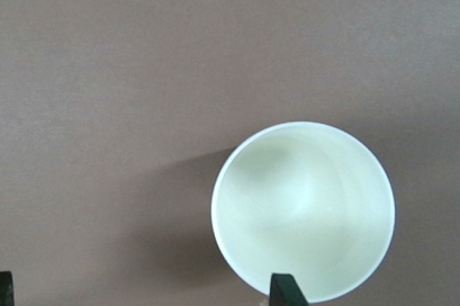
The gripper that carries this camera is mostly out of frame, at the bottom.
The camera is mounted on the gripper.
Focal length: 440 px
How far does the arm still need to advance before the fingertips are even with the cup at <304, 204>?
Roughly 9.7 centimeters ahead of the tips.
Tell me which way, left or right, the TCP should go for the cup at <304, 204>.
Right, that's it.
